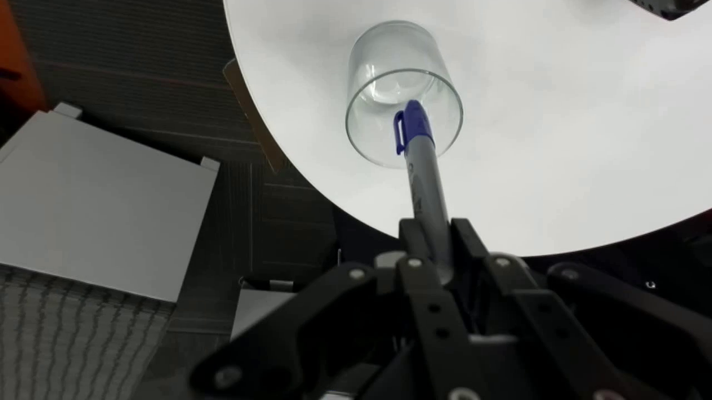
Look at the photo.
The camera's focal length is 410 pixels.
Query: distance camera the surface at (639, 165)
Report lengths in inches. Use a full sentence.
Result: The distance from the camera to the surface at (639, 165) comes out to 17.0 in.
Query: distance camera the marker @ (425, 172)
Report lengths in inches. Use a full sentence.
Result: The distance from the camera to the marker @ (425, 172) comes out to 7.4 in.
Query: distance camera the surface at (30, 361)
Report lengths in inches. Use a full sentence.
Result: The distance from the camera to the surface at (30, 361) comes out to 44.3 in.
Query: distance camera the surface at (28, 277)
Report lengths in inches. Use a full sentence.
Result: The distance from the camera to the surface at (28, 277) comes out to 34.6 in.
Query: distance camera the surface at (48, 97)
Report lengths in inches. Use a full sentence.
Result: The distance from the camera to the surface at (48, 97) comes out to 43.3 in.
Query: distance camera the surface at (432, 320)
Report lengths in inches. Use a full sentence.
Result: The distance from the camera to the surface at (432, 320) comes out to 3.7 in.
